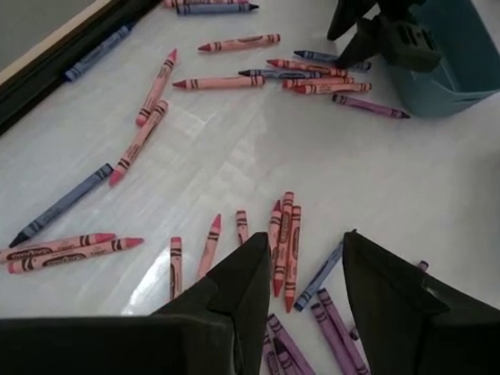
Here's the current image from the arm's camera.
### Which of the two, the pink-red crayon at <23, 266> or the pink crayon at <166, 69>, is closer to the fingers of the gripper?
The pink-red crayon

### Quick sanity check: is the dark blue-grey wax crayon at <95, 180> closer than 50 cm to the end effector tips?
Yes

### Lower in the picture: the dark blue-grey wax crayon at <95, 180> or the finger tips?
The finger tips

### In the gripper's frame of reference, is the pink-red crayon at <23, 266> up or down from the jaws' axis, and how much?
Down by 7.8 cm

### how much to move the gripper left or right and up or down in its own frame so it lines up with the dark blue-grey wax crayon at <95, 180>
Left by 15.8 cm, down by 3.1 cm

